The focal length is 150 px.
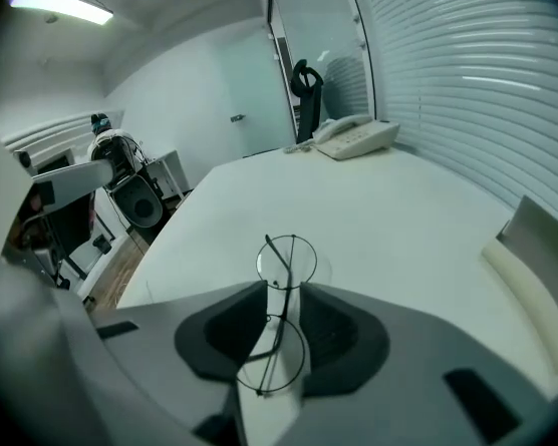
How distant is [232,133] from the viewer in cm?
220.0

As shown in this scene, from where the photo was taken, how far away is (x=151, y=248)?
253mm

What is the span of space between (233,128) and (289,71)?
1.26 metres

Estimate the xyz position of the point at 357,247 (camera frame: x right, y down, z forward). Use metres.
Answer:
(0.084, 0.027, 0.149)

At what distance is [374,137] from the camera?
30.5 centimetres

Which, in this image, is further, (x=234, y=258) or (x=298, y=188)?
(x=298, y=188)

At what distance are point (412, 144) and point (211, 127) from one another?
271.2cm

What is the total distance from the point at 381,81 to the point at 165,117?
3113 mm

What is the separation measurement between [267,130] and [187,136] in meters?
1.40

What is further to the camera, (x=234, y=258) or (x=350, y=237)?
(x=234, y=258)

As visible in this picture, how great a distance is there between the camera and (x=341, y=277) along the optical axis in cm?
13.1

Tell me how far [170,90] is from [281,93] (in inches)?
73.38

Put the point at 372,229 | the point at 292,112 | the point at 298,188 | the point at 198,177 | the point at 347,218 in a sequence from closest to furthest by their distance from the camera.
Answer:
1. the point at 372,229
2. the point at 347,218
3. the point at 298,188
4. the point at 292,112
5. the point at 198,177

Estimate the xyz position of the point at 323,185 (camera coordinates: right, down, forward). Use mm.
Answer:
(81, -67, 263)

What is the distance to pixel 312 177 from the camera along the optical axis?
29.7 cm

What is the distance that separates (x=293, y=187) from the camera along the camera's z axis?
0.933ft

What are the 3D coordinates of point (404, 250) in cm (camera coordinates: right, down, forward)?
(12.8, 3.1, 12.6)

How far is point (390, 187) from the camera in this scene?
0.20m

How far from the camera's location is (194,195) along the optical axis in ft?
1.30

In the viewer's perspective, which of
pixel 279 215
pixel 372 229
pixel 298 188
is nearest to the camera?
pixel 372 229

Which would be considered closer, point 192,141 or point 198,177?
point 192,141

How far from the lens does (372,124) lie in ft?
1.11

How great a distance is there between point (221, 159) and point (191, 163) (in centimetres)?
59.6
